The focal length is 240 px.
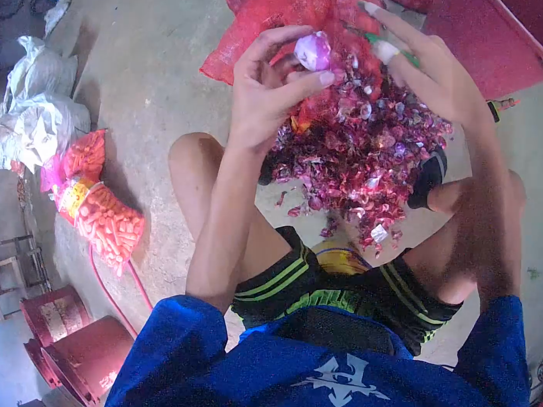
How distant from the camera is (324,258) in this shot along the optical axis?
0.62 metres

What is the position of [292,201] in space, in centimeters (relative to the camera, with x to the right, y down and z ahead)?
(7.4, -0.7, 82.7)

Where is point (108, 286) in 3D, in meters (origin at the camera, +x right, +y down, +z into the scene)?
(-1.018, 0.522, 1.170)

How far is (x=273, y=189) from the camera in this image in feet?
2.72

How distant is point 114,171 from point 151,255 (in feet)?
2.27

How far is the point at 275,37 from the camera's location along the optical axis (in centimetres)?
18.7

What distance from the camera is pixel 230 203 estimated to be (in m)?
0.28

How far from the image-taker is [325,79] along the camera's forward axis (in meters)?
0.20

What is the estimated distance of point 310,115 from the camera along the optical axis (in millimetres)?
658

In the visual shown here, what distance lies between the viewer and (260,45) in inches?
7.88

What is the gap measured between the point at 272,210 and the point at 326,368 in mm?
637

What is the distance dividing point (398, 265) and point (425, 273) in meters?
0.07

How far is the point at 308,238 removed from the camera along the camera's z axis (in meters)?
0.82

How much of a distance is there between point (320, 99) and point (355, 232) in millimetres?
450

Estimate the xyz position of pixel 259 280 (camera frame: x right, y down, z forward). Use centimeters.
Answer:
(-2.0, 12.8, 38.4)

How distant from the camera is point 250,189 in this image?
28.9 centimetres
